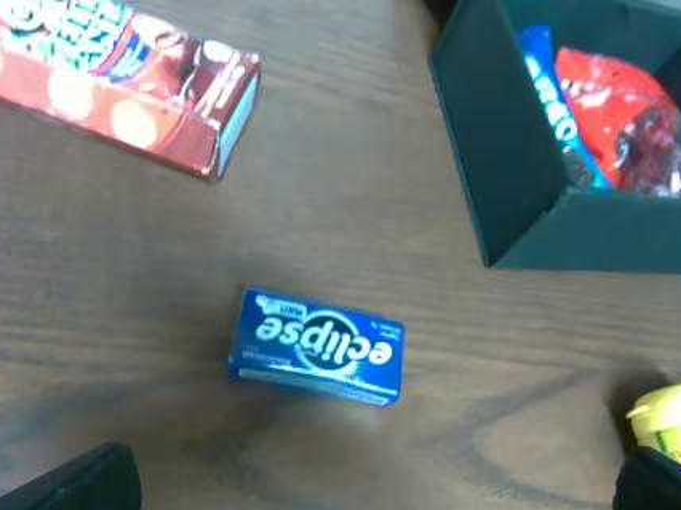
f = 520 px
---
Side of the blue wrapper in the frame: right.
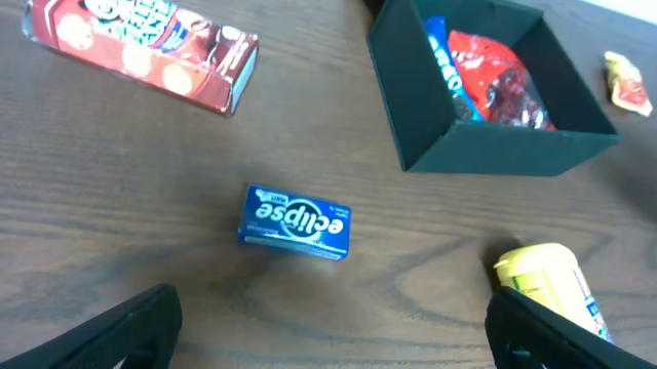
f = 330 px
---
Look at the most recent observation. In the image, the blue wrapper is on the right.
